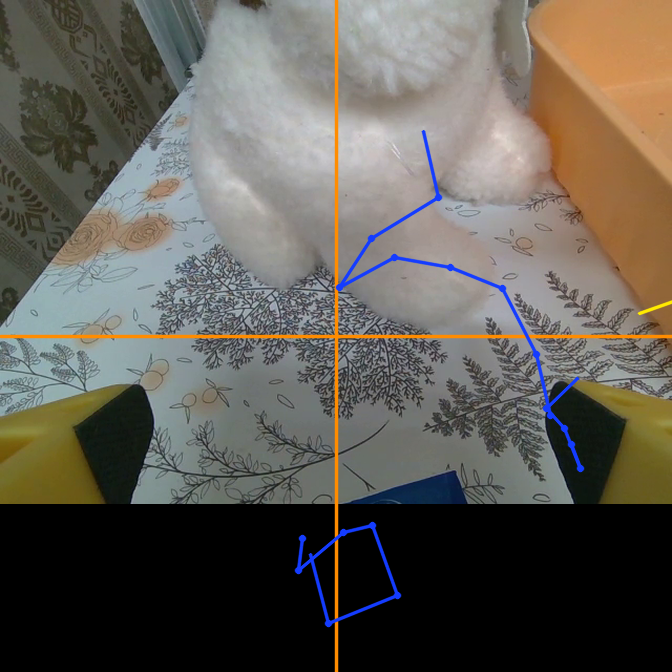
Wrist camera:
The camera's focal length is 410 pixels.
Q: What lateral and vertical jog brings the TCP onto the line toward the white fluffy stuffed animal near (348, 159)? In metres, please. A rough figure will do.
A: Right: 0.00 m / up: 0.04 m
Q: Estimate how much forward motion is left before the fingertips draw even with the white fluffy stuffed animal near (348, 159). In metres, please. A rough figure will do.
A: About 0.05 m
